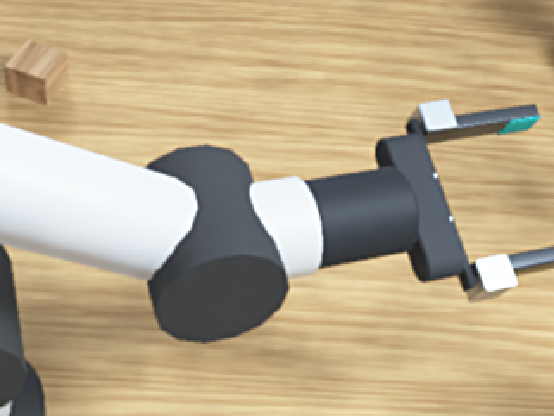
the block seen at x=37, y=73 camera range:
110.0 cm
nearest to cam (pixel x=239, y=90|pixel x=31, y=180):
Pixel x=31, y=180
pixel x=68, y=78 z-depth:
115.1 cm
nearer item, pixel x=35, y=334 vs pixel x=52, y=201:
Pixel x=52, y=201
range to pixel x=56, y=92:
113.3 cm
depth reading for pixel x=97, y=240:
67.8 cm
Euclidean distance the block seen at x=37, y=73 to pixel x=68, y=78:
5.5 cm
